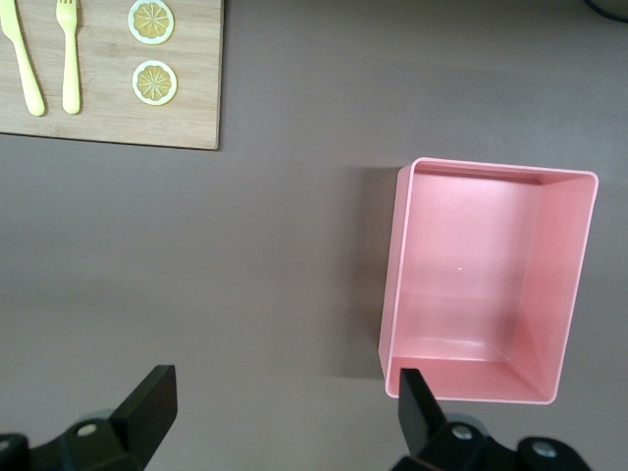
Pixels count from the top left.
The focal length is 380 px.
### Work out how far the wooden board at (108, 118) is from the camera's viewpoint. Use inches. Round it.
Estimated at 21 in.

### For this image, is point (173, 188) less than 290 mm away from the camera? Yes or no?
no

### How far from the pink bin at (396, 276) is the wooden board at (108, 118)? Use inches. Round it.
Straight line: 18 in.

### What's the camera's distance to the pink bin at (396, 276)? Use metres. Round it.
Estimated at 0.50 m.

